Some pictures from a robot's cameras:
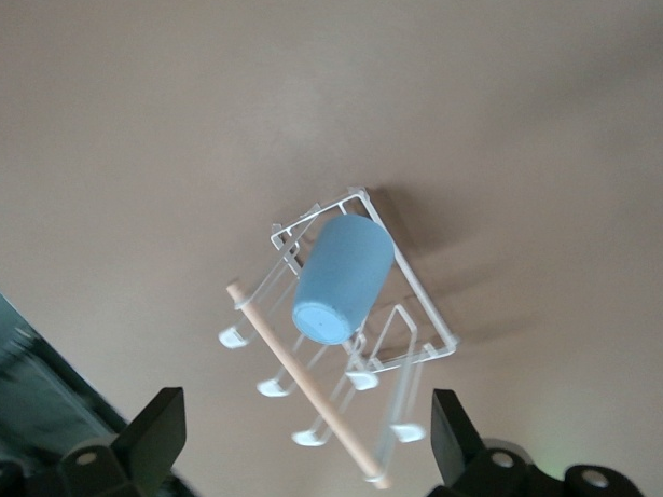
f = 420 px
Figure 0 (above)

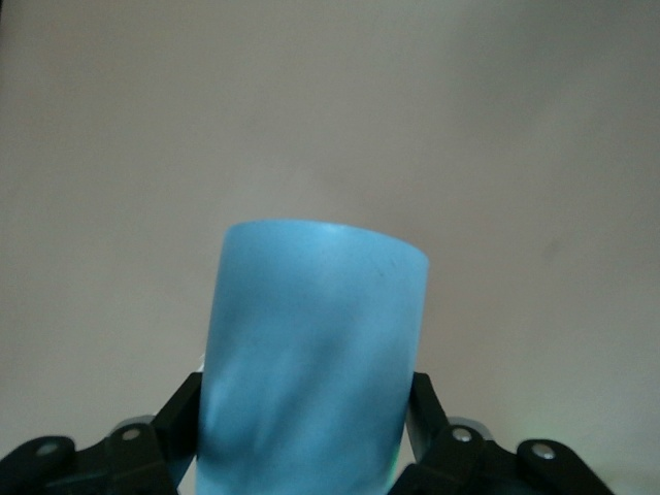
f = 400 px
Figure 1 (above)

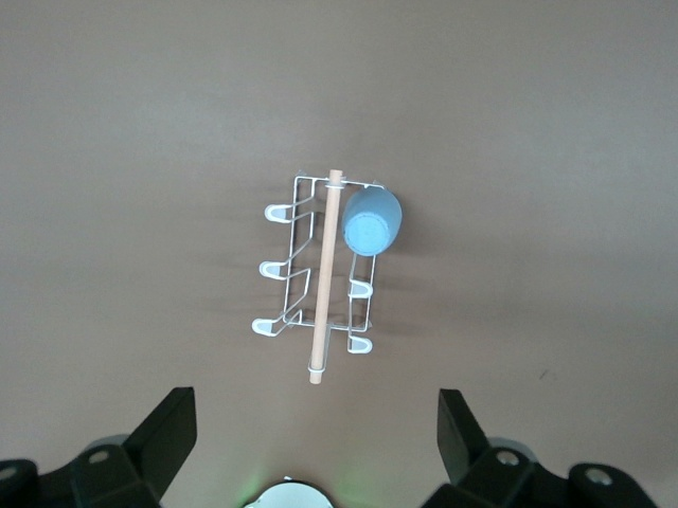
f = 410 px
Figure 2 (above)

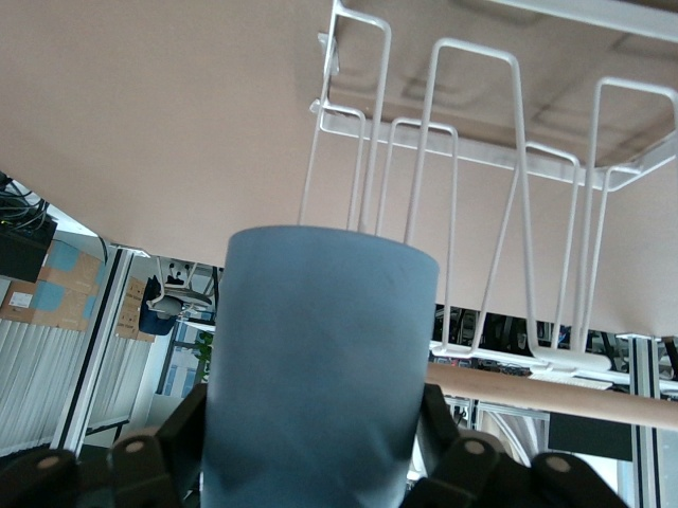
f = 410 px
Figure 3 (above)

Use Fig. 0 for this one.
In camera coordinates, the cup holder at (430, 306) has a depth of 482 millimetres.
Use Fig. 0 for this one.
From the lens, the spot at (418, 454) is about 634 millimetres away.
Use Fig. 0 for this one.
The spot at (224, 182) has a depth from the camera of 502 millimetres.
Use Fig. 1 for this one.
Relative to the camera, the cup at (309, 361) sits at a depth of 128 millimetres.
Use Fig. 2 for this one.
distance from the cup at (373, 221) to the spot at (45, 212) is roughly 532 millimetres
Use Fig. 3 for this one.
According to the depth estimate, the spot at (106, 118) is 349 millimetres from the camera.
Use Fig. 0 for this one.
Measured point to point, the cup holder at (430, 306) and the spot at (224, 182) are 284 millimetres apart.
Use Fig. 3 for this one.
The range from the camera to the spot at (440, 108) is 270 millimetres.
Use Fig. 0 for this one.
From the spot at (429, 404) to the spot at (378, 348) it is 112 millimetres.
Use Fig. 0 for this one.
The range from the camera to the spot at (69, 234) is 643 millimetres.
